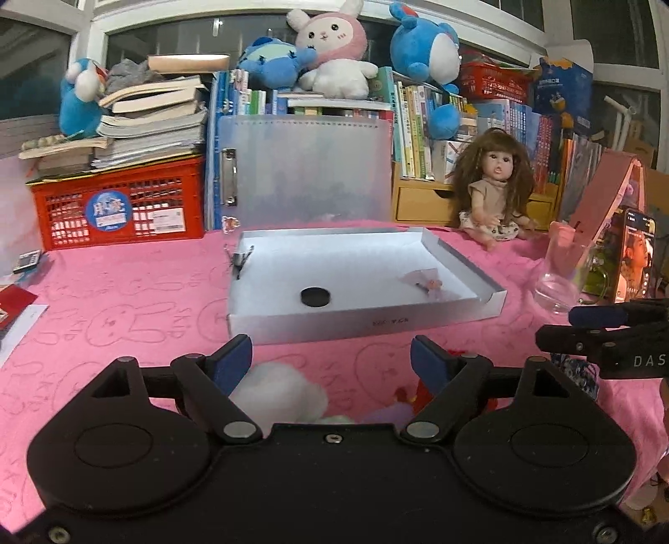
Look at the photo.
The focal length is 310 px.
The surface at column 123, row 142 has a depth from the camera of 427 millimeters.
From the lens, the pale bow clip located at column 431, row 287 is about 371 millimeters away.
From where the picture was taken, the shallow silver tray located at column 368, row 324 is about 295 millimeters away.
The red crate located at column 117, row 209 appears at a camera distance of 478 millimeters.
